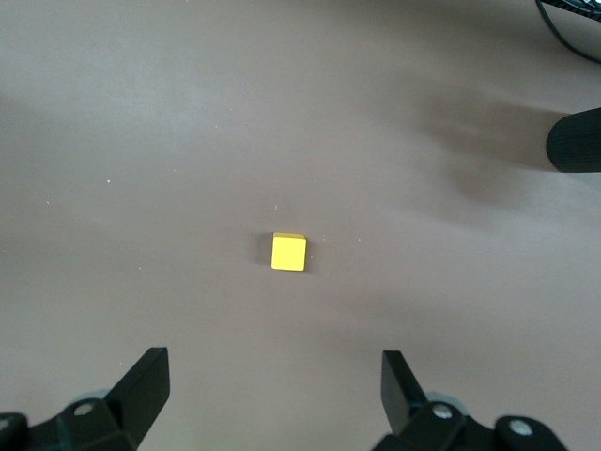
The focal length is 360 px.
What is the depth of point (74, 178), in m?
0.57
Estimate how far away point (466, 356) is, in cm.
63.8
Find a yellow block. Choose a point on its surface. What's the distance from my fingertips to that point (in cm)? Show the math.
Where the fingertips would meet: at (278, 359), depth ≈ 16.4 cm
Yellow block: at (286, 254), depth ≈ 55.0 cm
Forward = object depth - fingertip depth = 55.0 - 16.4 = 38.6 cm
Right of the fingertips ≈ -1.3 cm
Down from the fingertips ≈ -1.9 cm
Distance = √(forward² + right² + down²) = √(38.6² + (-1.3)² + (-1.9)²) = 38.7 cm
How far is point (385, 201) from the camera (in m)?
0.59
